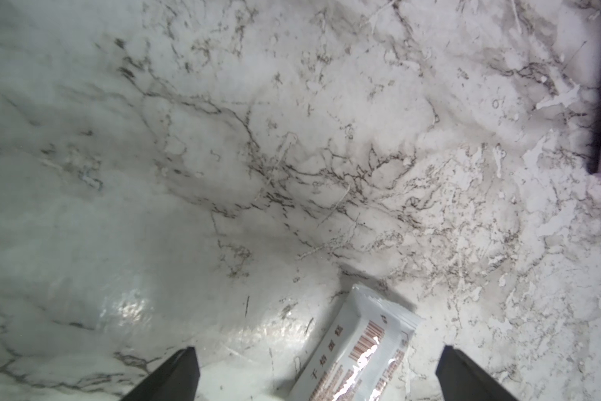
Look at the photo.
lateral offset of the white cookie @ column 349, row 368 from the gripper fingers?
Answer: 0.7 inches right
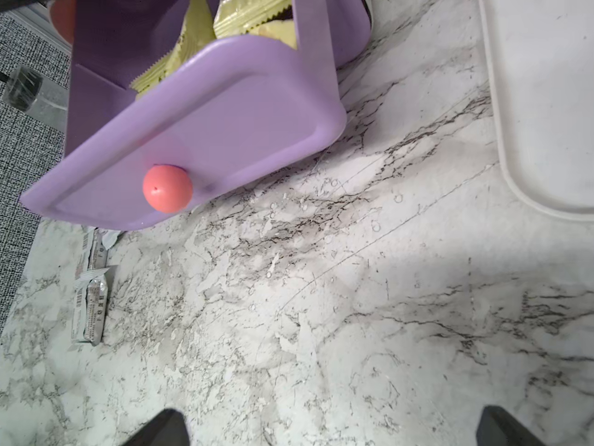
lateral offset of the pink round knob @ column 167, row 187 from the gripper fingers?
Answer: 3.3 inches left
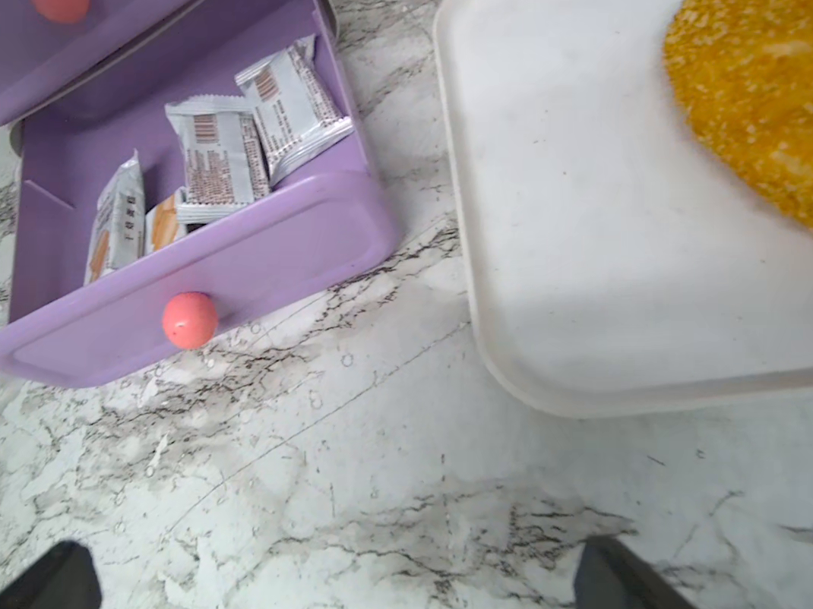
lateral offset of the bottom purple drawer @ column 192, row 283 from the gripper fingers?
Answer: 2.4 inches left
